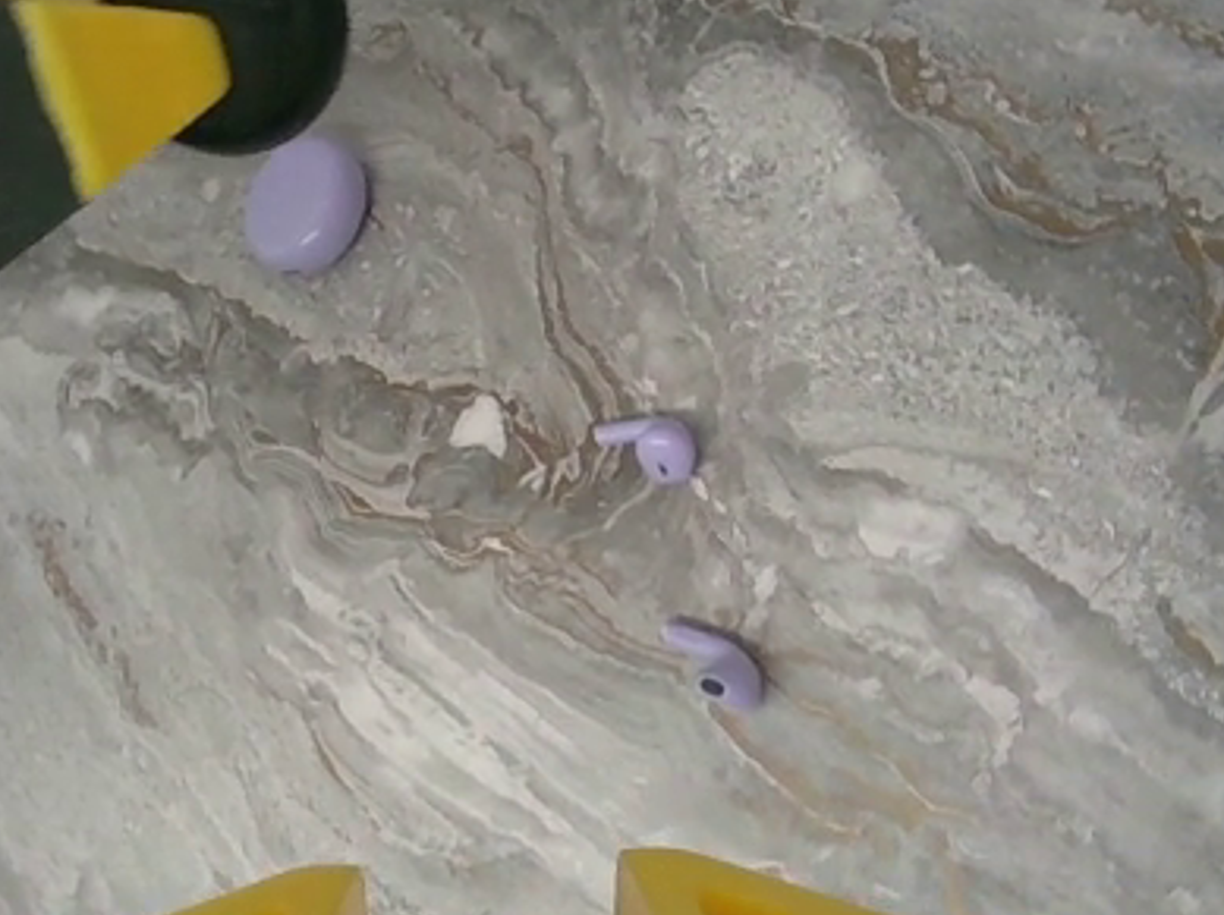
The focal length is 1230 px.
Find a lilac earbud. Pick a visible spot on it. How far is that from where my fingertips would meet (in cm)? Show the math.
Where the fingertips would meet: pixel (490, 912), depth ≈ 9.3 cm
Lilac earbud: pixel (728, 680), depth ≈ 29.1 cm
Forward = object depth − fingertip depth = 29.1 − 9.3 = 19.8 cm
Right of the fingertips ≈ 5.9 cm
Down from the fingertips ≈ 2.0 cm
Distance = √(forward² + right² + down²) = √(19.8² + 5.9² + 2.0²) = 20.8 cm
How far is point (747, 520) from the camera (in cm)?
31.2
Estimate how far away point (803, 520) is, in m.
0.30
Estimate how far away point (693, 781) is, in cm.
30.4
